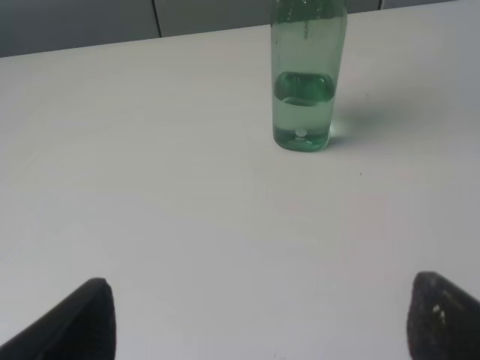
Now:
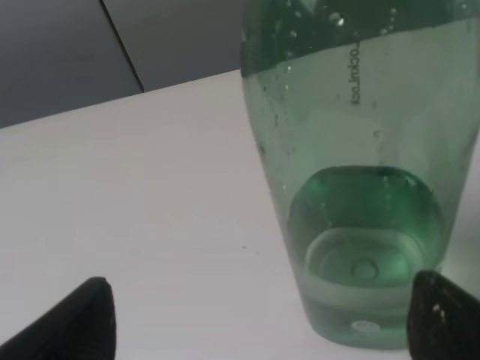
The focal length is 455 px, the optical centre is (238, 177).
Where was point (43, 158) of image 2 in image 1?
[117, 65]
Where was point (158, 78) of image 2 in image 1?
[174, 30]
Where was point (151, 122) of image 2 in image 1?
[183, 52]
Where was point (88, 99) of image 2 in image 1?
[122, 38]
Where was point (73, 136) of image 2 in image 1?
[134, 55]
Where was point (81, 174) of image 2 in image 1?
[144, 76]
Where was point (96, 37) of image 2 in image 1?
out of view
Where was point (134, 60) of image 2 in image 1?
[160, 15]
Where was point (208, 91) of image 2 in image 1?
[218, 39]
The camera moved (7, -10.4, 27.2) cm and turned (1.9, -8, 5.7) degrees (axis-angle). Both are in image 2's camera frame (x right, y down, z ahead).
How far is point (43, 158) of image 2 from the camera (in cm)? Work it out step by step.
Match in image 1: (117, 65)
Lens distortion: small
Corrected for the turn = (117, 65) rotated by (-1.9, 8, -5.7) degrees = (174, 93)
Parallax in x = 174 - 43 = 131 px
Pixels from centre = 174 - 238 = -64 px
Depth = (focal length * move right - pixels from centre * move ahead) / parallax = (455 * 7 - (-64) * 27.2) / 131 = (3185 - (-1740.8)) / 131 = 4925.8 / 131 = 37.6 cm
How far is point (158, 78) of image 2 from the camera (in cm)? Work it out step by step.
Match in image 1: (174, 30)
Lens distortion: small
Corrected for the turn = (174, 30) rotated by (-1.9, 8, -5.7) degrees = (225, 52)
Parallax in x = 225 - 158 = 67 px
Pixels from centre = 225 - 238 = -13 px
Depth = (focal length * move right - pixels from centre * move ahead) / parallax = (455 * 7 - (-13) * 27.2) / 67 = (3185 - (-353.6)) / 67 = 3538.6 / 67 = 52.8 cm
